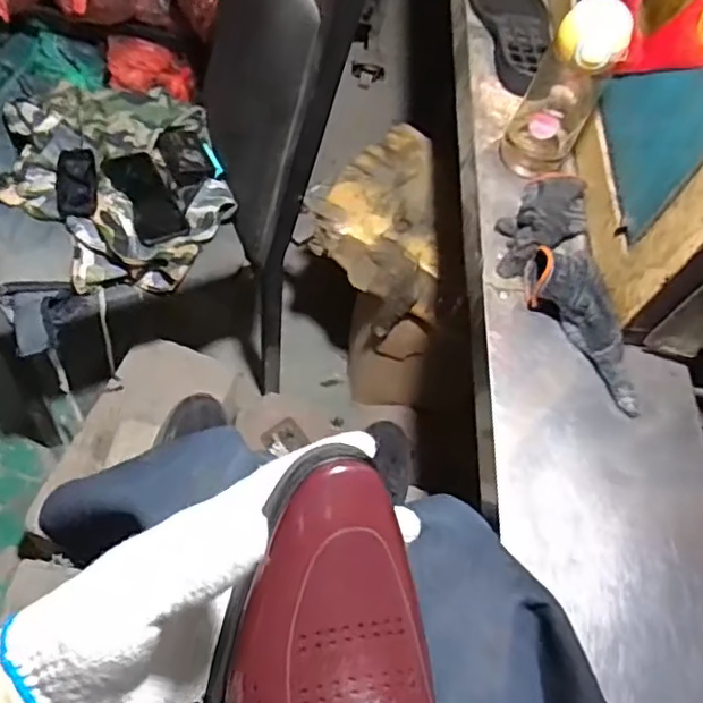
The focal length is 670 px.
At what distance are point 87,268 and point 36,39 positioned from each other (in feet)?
3.034

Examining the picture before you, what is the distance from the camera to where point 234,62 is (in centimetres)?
96.6

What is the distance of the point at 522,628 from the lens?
45.1 centimetres

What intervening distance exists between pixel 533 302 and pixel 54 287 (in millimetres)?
625

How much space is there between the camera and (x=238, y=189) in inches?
39.20

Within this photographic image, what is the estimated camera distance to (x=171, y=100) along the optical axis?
110.4cm

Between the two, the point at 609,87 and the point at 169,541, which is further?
the point at 609,87

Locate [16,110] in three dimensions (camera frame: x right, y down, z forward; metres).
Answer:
(-0.521, -0.375, 1.005)

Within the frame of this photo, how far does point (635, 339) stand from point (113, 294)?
690 mm

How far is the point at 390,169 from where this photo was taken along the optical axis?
1.210m

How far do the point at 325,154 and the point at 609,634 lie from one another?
174.4 cm

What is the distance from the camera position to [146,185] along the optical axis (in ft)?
5.705

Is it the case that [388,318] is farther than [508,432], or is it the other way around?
[388,318]

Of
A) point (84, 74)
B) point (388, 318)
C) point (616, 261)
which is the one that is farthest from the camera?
point (84, 74)

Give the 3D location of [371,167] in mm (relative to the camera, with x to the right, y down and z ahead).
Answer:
(34, -332, 1218)

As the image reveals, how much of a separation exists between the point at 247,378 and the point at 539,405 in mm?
870

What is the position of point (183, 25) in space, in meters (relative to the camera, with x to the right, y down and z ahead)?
(-0.359, -0.693, 1.404)

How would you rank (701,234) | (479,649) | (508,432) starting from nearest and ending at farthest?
1. (479,649)
2. (701,234)
3. (508,432)

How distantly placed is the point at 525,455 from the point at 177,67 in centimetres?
122.5

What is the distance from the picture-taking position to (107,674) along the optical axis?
272 mm

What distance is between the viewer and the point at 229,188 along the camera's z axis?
1.016m

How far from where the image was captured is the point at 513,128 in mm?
810

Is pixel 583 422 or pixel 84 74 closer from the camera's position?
pixel 583 422
